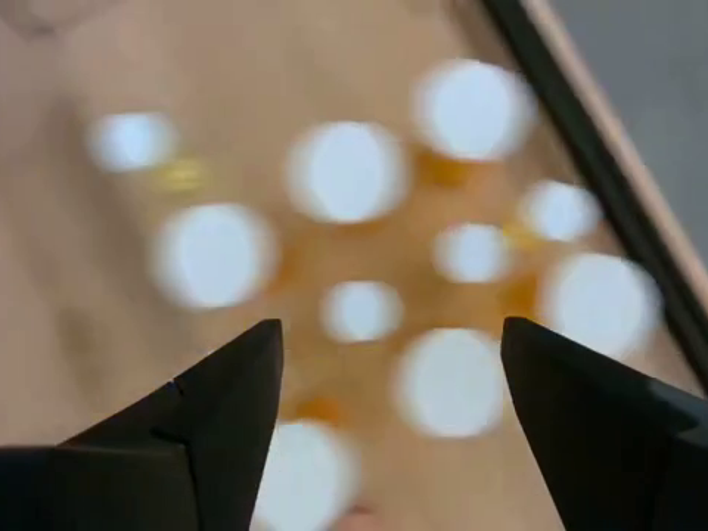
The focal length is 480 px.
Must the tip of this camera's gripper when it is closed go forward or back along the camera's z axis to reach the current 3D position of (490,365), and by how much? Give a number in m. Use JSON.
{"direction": "forward", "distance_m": 0.089}

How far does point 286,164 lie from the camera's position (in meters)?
0.275

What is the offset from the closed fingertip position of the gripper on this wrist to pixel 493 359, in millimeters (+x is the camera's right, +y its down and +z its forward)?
(46, 21, 89)

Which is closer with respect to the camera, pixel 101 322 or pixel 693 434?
pixel 693 434

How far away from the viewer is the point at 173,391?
0.070 meters

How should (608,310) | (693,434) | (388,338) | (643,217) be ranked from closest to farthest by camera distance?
(693,434) < (608,310) < (388,338) < (643,217)

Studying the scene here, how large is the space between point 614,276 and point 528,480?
0.418 feet

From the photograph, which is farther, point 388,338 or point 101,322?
point 101,322

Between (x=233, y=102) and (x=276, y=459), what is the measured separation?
0.199 meters

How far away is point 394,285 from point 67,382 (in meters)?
0.226

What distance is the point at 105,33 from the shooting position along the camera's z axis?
11.27 inches

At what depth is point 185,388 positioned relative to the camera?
2.79 inches

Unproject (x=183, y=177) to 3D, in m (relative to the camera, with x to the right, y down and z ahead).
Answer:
(-0.099, -0.051, 0.276)

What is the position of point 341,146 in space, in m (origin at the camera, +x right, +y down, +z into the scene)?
(-0.005, -0.051, 0.205)

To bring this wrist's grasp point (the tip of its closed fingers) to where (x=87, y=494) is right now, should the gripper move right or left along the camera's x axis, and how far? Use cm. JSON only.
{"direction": "left", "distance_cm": 3.5}

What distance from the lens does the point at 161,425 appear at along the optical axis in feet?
0.199

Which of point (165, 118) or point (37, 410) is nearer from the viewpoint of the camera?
point (165, 118)

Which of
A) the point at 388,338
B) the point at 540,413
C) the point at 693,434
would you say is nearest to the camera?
the point at 693,434

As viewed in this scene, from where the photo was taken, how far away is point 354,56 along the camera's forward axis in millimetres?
281

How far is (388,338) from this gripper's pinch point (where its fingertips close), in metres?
0.157

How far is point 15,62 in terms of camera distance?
13.23 inches

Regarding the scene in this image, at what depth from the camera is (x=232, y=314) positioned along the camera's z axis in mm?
268

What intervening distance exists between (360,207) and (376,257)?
0.069m

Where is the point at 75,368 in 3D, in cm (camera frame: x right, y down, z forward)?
(-18.3, 6.7, 31.3)

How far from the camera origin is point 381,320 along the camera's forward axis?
205 mm

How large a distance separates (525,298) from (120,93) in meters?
0.266

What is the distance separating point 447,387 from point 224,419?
0.467 ft
